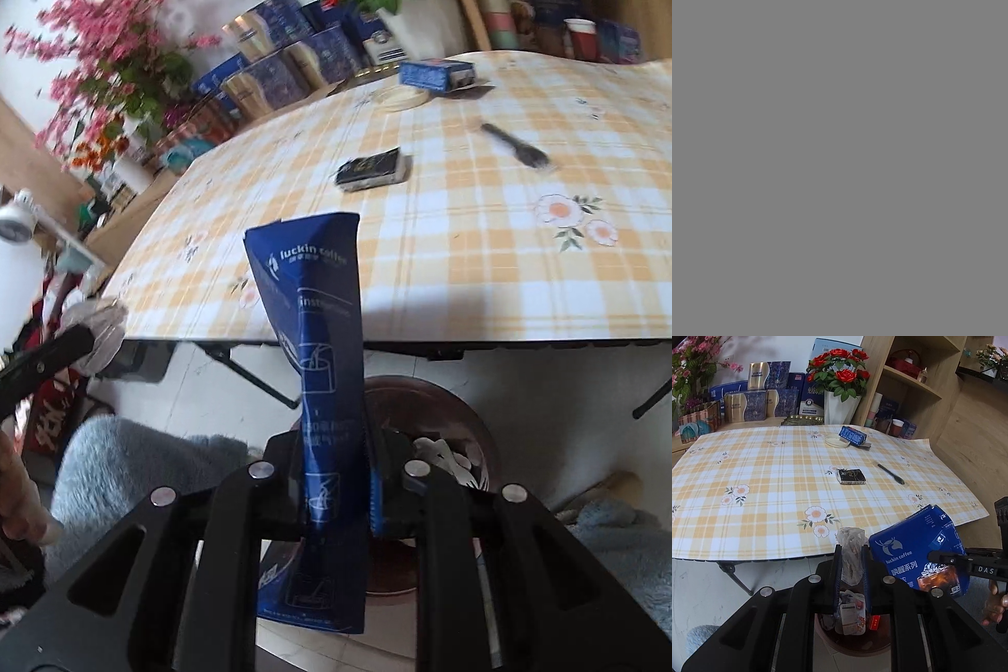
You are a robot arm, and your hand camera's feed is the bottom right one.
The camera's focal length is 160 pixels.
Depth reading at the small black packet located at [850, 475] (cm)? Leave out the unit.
37.2
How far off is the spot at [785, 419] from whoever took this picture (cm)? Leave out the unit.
69.6
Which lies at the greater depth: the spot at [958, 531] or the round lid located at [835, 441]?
spot at [958, 531]
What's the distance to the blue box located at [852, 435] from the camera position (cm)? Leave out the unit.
51.8
